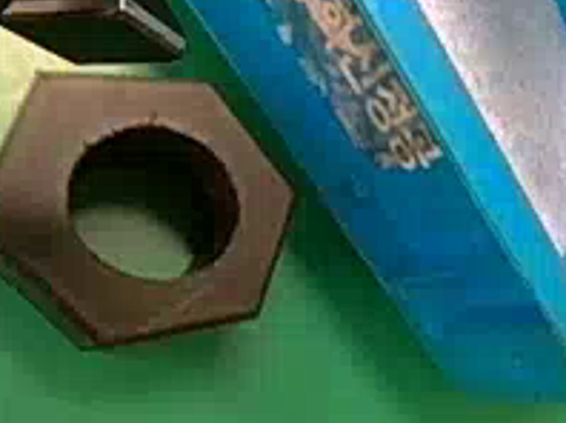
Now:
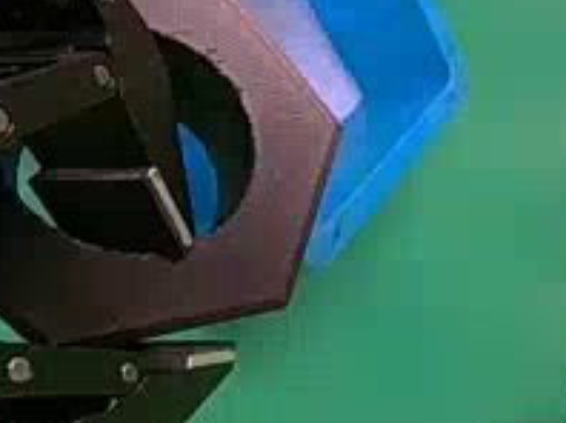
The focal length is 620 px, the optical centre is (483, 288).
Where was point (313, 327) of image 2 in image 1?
out of view
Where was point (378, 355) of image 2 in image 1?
out of view
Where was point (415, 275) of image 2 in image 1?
out of view
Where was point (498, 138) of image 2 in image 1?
out of view
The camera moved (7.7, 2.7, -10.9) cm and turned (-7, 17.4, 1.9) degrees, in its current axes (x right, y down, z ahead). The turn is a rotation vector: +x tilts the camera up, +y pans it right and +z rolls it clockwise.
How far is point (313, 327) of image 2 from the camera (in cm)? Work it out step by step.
Same point in image 1: out of view, so can't triangulate
Depth ≈ 49.8 cm
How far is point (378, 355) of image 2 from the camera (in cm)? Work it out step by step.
Same point in image 1: out of view, so can't triangulate
Depth ≈ 56.0 cm
